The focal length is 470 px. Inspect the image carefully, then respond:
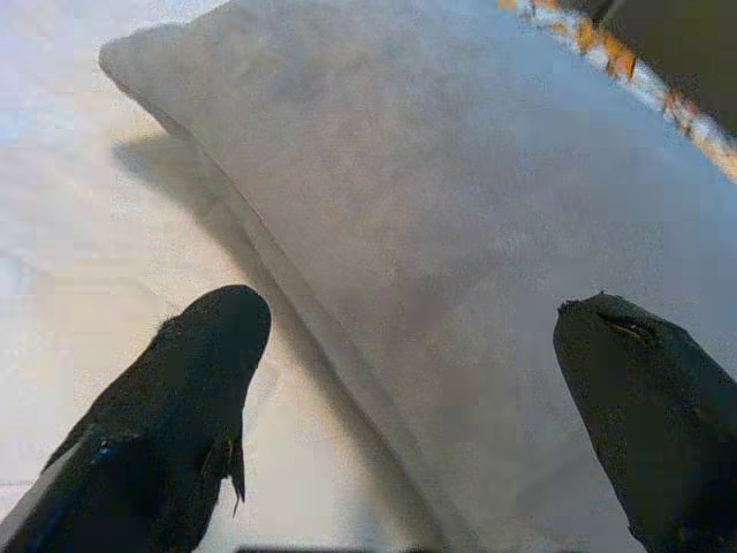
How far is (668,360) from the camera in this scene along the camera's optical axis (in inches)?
2.82

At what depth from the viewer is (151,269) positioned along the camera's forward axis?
0.25 metres

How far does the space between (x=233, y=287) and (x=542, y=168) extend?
0.16 m

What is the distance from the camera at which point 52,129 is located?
0.28 metres

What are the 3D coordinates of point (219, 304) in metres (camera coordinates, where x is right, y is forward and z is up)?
(-0.029, 0.090, -0.005)

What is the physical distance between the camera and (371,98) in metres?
0.23

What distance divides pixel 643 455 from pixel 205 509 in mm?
68

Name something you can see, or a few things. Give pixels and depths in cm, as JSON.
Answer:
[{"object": "pillow", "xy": [461, 229], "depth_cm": 19.7}]

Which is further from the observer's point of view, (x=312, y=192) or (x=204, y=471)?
(x=312, y=192)

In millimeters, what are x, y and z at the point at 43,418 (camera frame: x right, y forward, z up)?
(-133, 191, -56)

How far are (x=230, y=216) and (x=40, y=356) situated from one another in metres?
0.13

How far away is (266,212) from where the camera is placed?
22.5 cm

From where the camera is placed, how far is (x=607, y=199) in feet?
0.67

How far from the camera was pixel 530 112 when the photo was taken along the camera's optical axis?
8.97 inches

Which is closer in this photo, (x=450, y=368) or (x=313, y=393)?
(x=450, y=368)

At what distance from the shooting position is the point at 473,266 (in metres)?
0.19

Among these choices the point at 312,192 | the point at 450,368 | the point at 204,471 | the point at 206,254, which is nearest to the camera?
the point at 204,471

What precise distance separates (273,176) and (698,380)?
195 mm
